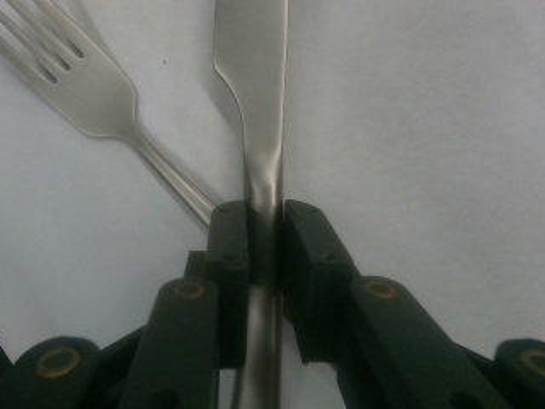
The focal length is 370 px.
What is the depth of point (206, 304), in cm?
6.4
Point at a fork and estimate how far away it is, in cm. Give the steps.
Pixel: (77, 80)
Edges: (68, 122), (119, 70)
Apparent size = √((119 - 68)² + (122 - 70)²) = 73 px
Actual size ≈ 2.4 cm
Distance from the camera = focal length × actual size / apparent size = 370 × 2.4 / 73 = 12.2 cm
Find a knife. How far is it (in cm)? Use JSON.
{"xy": [251, 21], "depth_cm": 9.7}
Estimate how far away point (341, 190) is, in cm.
11.9
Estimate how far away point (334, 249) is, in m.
0.076
